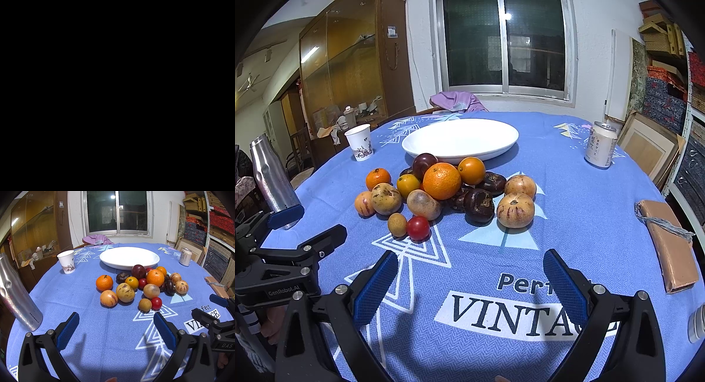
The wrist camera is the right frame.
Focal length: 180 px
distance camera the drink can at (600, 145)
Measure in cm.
28.4 centimetres
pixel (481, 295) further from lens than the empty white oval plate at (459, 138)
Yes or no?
no
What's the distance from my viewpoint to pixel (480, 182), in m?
0.254 metres
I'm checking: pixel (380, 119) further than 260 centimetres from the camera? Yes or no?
no
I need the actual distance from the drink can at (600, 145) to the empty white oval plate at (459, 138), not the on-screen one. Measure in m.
0.325 metres
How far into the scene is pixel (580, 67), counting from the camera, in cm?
92.5 centimetres
